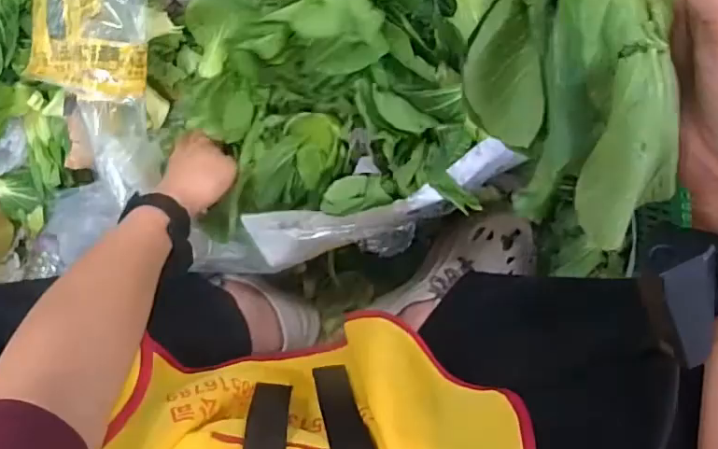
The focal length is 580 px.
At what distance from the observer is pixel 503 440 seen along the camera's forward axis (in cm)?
37.6

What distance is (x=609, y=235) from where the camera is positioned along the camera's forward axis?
21.4 cm

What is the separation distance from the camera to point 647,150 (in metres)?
0.194

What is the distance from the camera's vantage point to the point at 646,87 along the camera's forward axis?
18.1 centimetres

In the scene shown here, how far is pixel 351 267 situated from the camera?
0.725 meters

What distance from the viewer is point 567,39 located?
0.655 feet

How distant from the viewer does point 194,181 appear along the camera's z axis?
53.8 cm

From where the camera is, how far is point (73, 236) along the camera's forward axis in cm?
56.9

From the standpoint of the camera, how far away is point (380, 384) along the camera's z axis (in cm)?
43.8
